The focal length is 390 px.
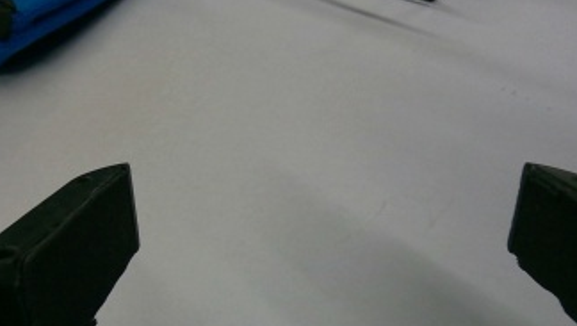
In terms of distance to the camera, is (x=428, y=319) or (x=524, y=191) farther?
(x=428, y=319)

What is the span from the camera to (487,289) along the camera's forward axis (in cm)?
13.0

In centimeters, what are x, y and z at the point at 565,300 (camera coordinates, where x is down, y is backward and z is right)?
(2.7, -7.8, 5.6)

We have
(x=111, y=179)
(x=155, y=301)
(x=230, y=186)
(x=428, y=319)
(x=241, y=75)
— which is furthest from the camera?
(x=241, y=75)

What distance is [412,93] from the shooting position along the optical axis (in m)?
0.18

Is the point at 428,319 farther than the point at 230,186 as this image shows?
No

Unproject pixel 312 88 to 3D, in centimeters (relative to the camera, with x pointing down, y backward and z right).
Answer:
(-3.8, -19.8, 1.2)

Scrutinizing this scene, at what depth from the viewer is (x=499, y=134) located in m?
0.16

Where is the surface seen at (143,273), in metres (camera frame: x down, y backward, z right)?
(0.045, -0.157, -0.059)

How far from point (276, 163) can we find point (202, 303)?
0.07 metres

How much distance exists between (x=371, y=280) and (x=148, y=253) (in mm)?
90

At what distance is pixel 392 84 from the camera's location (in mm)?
189

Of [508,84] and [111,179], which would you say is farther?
[508,84]

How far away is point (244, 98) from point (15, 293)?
155 mm

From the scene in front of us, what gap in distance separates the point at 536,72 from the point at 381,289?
12.6 centimetres

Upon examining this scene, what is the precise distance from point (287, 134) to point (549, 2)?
156mm

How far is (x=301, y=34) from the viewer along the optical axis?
0.736ft

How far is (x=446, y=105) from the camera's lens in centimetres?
17.5

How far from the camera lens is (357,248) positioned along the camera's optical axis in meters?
0.15

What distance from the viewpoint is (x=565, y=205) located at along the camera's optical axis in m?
0.08

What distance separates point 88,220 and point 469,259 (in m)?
0.12

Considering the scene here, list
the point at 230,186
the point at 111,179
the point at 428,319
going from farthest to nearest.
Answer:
the point at 230,186, the point at 428,319, the point at 111,179

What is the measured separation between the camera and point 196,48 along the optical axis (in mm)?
236
